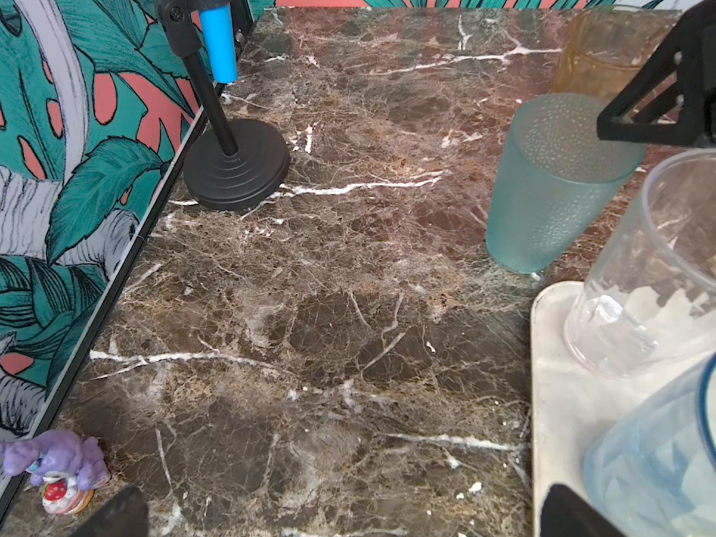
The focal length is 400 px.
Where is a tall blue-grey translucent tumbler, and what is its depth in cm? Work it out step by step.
Location: (563, 171)
Edge pixels: (505, 146), (594, 218)
Span in the image = √((594 − 505)² + (218 − 146)²) = 114 px
Actual span ≈ 7.4 cm
Distance from the camera = focal length × actual span / span in the image = 400 × 7.4 / 114 = 26.0 cm
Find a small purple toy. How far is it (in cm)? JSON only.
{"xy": [62, 462], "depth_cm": 26.2}
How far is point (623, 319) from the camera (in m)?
0.230
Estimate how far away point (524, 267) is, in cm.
33.3
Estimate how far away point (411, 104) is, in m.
0.458
